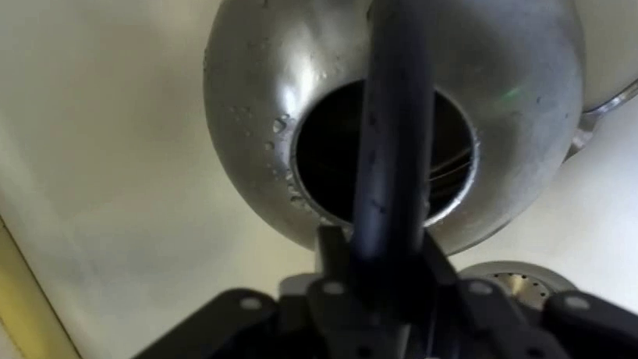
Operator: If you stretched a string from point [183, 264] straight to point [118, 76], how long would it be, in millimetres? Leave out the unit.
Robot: 140
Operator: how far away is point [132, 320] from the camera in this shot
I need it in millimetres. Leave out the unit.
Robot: 360
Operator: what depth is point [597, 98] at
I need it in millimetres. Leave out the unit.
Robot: 344
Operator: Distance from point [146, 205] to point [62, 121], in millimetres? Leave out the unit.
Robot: 83
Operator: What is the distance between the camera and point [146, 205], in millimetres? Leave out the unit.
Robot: 372
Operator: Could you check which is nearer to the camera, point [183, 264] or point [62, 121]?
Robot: point [62, 121]
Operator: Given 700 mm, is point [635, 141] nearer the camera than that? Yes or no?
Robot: Yes.
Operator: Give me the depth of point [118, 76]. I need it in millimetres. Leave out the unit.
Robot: 351
